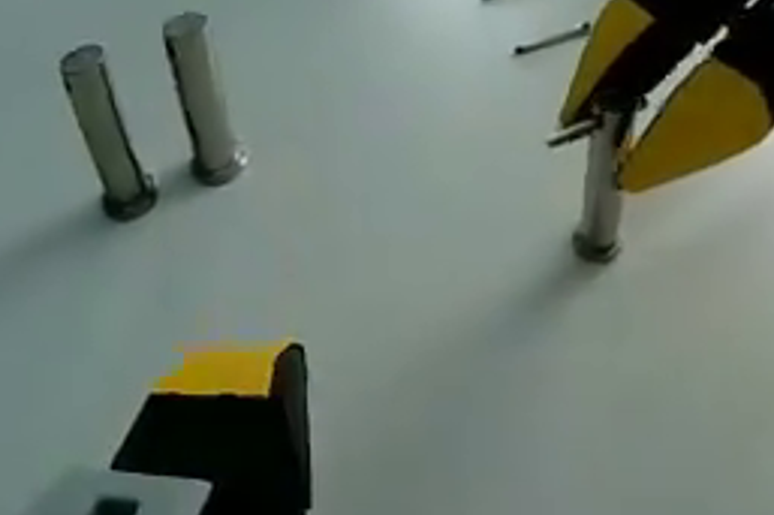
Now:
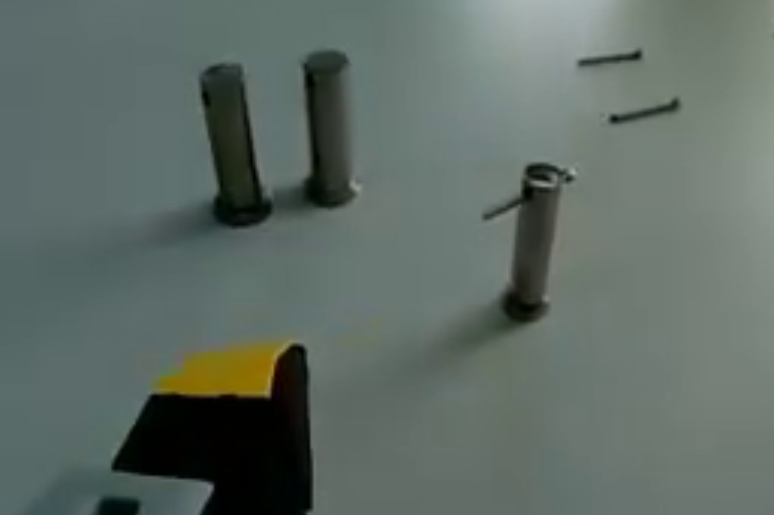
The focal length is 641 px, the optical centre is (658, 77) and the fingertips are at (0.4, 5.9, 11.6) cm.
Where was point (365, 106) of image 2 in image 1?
[237, 70]
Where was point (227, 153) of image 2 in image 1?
[99, 141]
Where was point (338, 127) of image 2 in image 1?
[210, 96]
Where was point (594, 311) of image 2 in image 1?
[506, 264]
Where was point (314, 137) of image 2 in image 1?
[187, 110]
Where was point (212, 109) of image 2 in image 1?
[76, 96]
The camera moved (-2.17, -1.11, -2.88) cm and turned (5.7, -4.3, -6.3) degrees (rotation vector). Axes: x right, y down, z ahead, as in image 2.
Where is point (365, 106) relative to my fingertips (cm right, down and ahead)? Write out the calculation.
In image 1: (237, 70)
Lens distortion: too large to triangulate
Estimated depth: about 31.8 cm
Right of the camera: about -15.7 cm
Down from the camera: about 1.6 cm
From the fingertips = (right, down, depth) - fingertips = (-15.7, 1.6, 31.8) - (0.4, 5.9, 11.6) = (-16.1, -4.3, 20.2) cm
Between the fingers? no
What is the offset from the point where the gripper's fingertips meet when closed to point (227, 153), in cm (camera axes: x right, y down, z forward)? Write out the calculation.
In image 1: (99, 141)
Lens distortion: too large to triangulate
Estimated depth: about 20.7 cm
Right of the camera: about -16.8 cm
Down from the camera: about 3.0 cm
From the fingertips = (right, down, depth) - fingertips = (-16.8, 3.0, 20.7) - (0.4, 5.9, 11.6) = (-17.2, -2.9, 9.1) cm
Between the fingers? no
